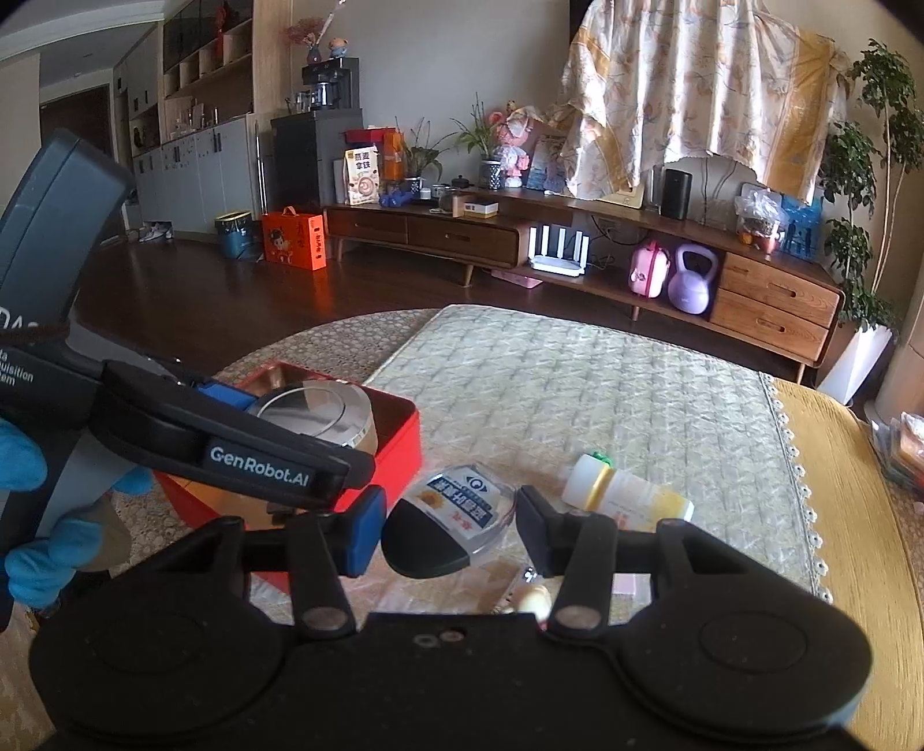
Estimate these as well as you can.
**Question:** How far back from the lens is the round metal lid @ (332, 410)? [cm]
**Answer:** 21.2

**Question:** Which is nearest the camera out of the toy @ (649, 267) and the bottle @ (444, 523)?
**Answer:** bottle

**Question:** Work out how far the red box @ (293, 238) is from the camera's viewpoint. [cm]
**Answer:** 221.3

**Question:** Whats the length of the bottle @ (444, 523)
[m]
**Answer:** 0.048

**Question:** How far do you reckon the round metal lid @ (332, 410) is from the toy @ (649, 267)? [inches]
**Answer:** 63.1

